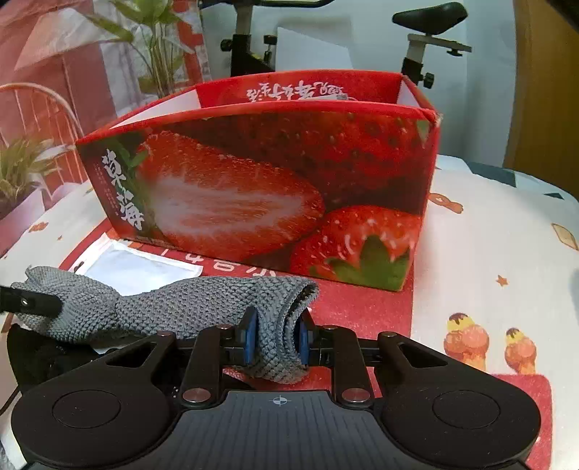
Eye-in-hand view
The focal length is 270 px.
### Camera distance of pixel (337,297)? Reply in plain English.
Seen from the camera, pixel (337,297) lies at a depth of 18.8 cm.

### How far from the camera would you say pixel (416,109) is? Reply in plain English.
Looking through the camera, pixel (416,109) is about 9.8 cm away.

### How much distance separates the camera from pixel (234,243)? Reply in plain English.
Measured from the camera, pixel (234,243) is 20.8 cm away.

### Camera-to-pixel (153,158) range? Reply in plain English.
Measured from the camera, pixel (153,158) is 17.5 cm away.

### Give me the range from the camera to pixel (253,289). Reply in plain English.
From the lens, pixel (253,289) is about 15.0 cm away.

### For this image, determine the depth of pixel (262,188). Reply in plain English.
The range from the camera to pixel (262,188) is 16.1 cm.

### camera to pixel (409,266) distance pls
Reply in plain English.
Pixel (409,266) is at a depth of 16.2 cm.

